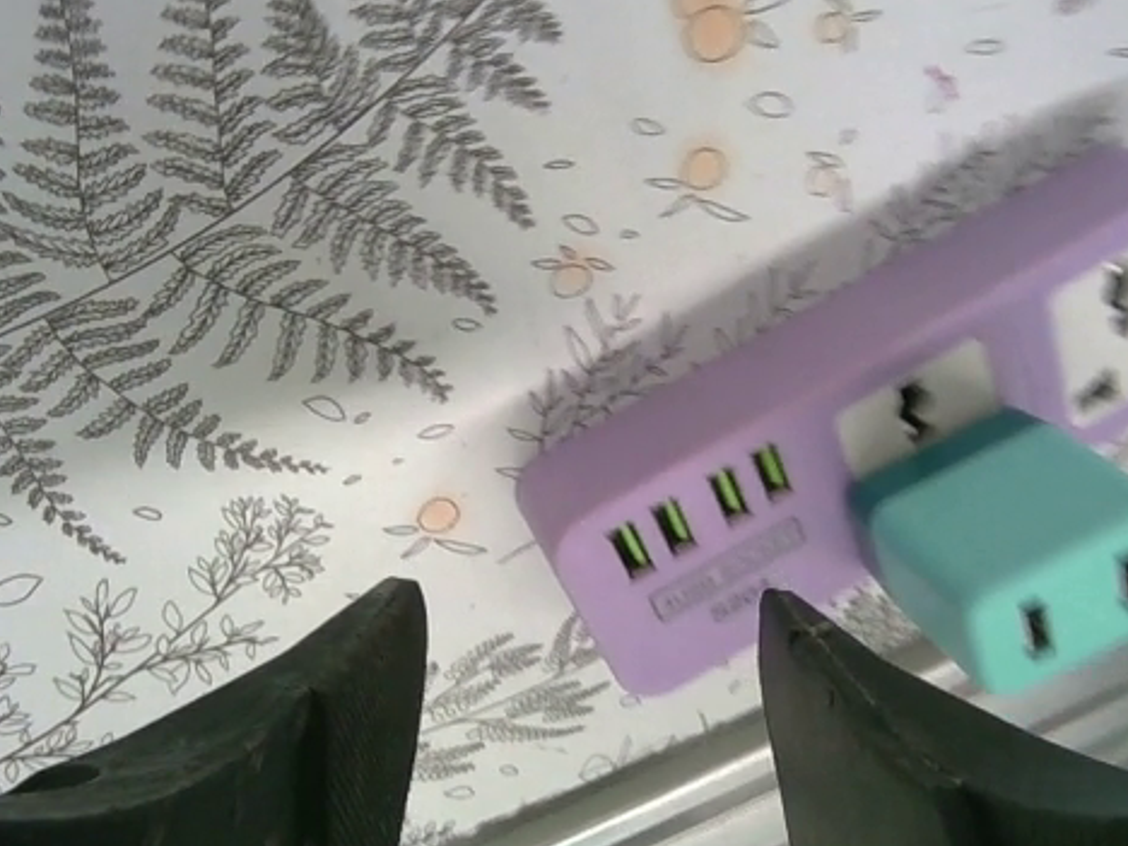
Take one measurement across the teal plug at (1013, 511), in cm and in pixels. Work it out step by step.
Real size ≈ 4.9 cm
Edges: (972, 427), (1086, 661)
Size in pixels = √((1086 − 972)² + (661 − 427)²) = 260 px
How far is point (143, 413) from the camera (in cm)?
17.6
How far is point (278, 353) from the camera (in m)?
0.18
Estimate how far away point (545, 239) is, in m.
0.18
